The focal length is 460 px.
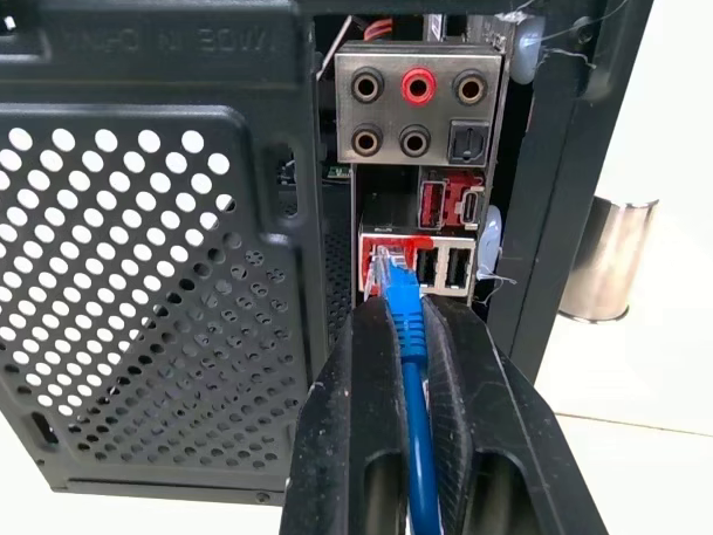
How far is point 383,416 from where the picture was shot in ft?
0.203

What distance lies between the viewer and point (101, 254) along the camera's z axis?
5.03 inches

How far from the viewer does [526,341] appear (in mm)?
142

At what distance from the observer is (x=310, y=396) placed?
0.225 feet

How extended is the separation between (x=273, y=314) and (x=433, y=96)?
7.5 cm

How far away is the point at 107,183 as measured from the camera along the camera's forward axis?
0.116 metres

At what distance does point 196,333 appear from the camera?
14.3cm

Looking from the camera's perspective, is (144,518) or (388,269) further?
(144,518)

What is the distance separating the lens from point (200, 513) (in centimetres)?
19.6

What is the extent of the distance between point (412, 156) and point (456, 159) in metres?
0.011

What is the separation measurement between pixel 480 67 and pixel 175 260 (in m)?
0.092

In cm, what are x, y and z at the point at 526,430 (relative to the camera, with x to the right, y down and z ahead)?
(2.2, 2.1, 6.0)

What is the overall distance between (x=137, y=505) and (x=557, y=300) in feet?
0.630

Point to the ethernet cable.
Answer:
(410, 376)

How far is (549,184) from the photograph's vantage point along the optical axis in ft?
0.372

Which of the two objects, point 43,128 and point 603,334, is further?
point 603,334

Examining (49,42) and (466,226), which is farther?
(466,226)

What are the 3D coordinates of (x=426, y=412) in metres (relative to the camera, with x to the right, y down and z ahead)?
(0.012, 0.025, 0.080)
